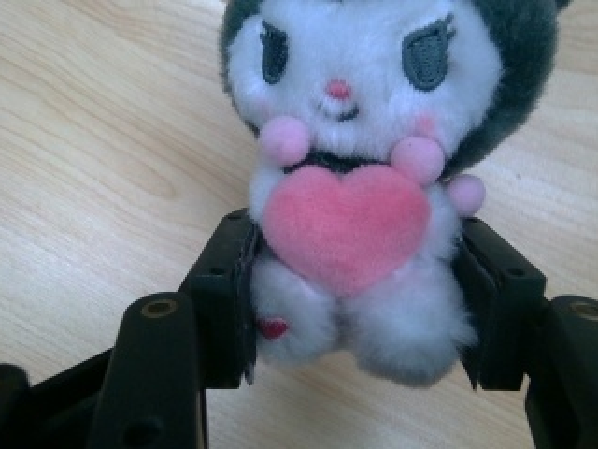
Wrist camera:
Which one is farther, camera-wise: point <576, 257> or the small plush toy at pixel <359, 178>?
Point <576, 257>.

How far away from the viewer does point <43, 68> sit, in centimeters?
Approx. 16.9 centimeters.

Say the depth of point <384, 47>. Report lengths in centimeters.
Approx. 6.6 centimeters.

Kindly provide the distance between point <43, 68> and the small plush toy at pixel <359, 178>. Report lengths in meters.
Approx. 0.161 meters.

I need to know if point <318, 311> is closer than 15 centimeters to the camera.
Yes.

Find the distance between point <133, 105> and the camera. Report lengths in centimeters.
Approx. 16.8 centimeters.

